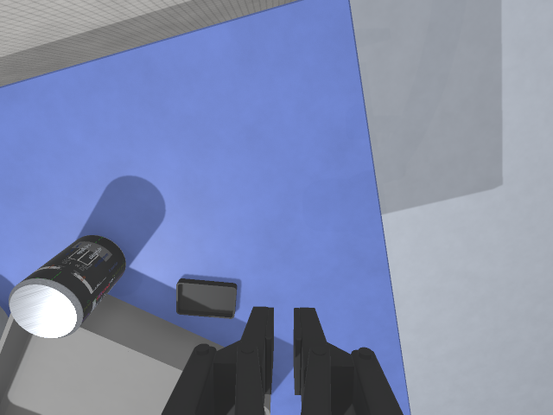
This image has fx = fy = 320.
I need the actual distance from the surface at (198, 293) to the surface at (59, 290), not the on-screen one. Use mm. 171
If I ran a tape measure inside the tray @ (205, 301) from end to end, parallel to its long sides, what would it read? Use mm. 77
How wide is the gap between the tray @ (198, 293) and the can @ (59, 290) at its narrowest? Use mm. 71
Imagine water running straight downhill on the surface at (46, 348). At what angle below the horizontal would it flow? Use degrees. 0
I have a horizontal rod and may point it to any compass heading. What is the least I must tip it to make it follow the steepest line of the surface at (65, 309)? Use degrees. 0
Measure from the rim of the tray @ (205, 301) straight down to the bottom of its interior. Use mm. 8
